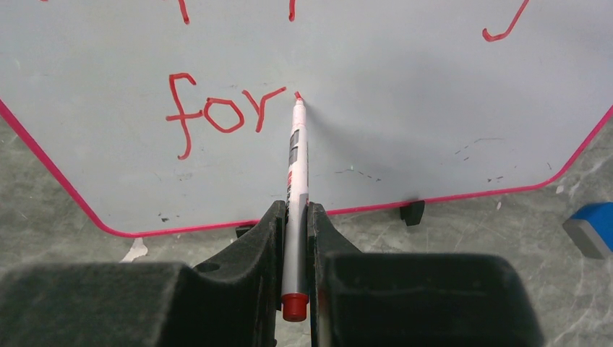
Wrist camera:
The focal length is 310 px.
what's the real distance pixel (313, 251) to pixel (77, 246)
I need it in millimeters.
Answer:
289 mm
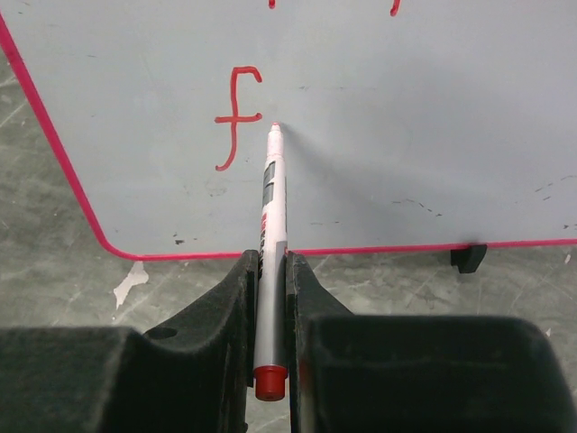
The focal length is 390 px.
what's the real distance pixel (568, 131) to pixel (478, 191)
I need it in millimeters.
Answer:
60 mm
